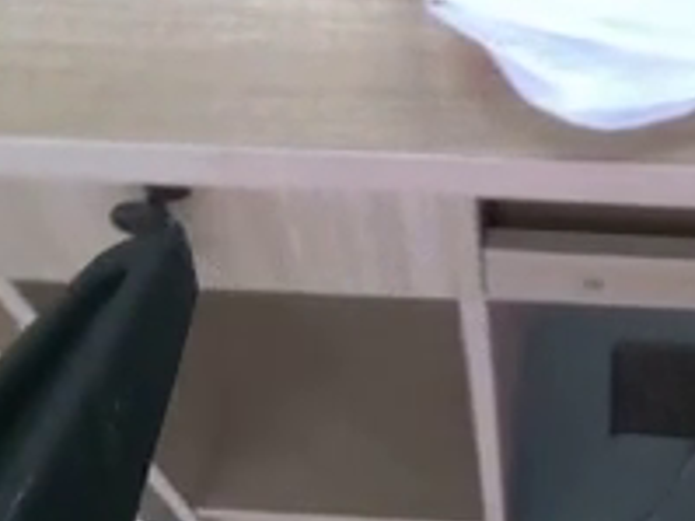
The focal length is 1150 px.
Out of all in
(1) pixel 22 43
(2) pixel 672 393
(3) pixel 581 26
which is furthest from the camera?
(2) pixel 672 393

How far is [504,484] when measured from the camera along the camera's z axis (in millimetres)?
952

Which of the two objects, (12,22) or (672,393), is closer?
(12,22)

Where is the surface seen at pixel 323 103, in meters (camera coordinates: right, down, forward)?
(-0.008, -0.067, 0.511)

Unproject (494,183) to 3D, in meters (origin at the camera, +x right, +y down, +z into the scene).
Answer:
(0.064, -0.032, 0.497)

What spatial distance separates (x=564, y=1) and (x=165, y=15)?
0.645ft

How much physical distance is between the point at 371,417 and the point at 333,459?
0.171 feet

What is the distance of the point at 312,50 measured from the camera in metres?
0.53

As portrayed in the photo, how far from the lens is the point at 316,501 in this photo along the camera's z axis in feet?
3.43

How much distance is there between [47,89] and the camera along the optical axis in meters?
0.53

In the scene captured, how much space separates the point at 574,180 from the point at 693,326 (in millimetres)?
781

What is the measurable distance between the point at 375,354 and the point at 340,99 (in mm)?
623

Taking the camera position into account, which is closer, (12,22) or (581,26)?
(581,26)

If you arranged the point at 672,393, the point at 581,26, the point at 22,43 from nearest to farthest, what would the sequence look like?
the point at 581,26 → the point at 22,43 → the point at 672,393

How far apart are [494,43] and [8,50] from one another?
0.728 ft

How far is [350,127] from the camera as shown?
502 mm

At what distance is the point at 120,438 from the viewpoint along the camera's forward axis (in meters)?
0.11

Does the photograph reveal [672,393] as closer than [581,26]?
No

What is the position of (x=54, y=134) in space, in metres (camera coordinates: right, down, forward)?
(-0.122, -0.052, 0.519)

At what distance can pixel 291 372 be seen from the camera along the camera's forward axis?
1110 millimetres

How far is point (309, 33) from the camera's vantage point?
53.3 cm

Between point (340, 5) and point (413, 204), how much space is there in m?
0.10

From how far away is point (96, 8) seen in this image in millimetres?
556
